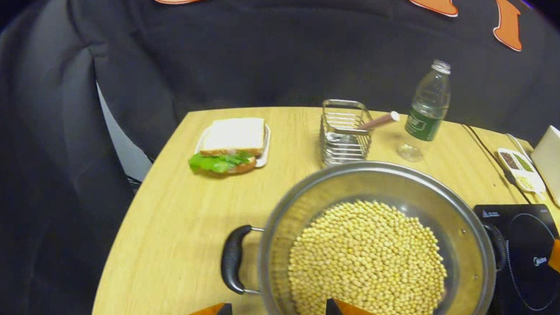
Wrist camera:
(1) How far is the point at [248, 68] from me, looking through this camera (centimetres)? Format: JSON
Solution: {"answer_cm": 55.0}
(2) Between the point at [267, 233] and the point at [425, 185], which is nearer the lens? Format: JSON
Solution: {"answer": "point at [267, 233]"}
(3) Checking: how far is the point at [241, 35] from my camera right now (centimetres)? Format: JSON
Solution: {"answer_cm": 48.5}
